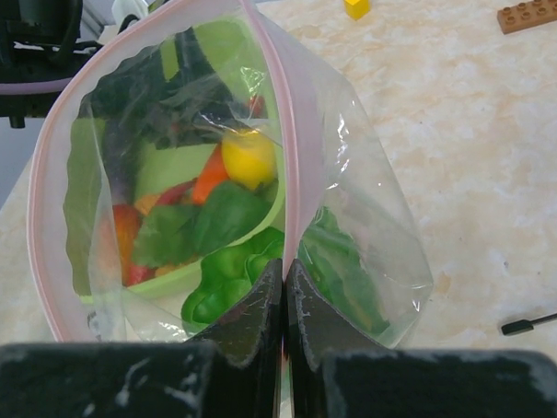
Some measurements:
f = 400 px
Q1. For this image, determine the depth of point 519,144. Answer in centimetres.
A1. 38.5 cm

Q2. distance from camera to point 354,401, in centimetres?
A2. 3.0 cm

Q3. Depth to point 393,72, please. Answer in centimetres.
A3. 48.6 cm

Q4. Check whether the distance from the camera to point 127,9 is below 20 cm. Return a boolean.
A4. False

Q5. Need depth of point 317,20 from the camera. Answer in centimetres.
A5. 58.2 cm

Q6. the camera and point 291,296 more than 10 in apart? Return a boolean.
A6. False

